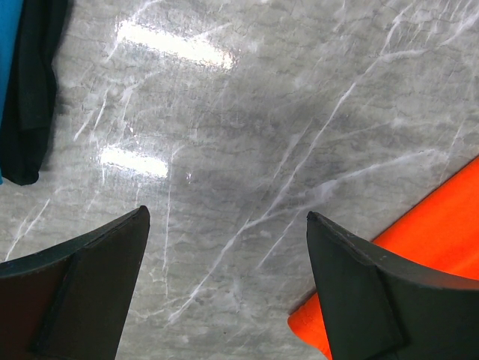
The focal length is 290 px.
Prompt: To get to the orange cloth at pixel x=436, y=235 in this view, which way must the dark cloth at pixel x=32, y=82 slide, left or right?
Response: Right.

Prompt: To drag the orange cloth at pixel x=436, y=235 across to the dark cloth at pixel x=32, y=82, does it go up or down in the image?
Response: Up.

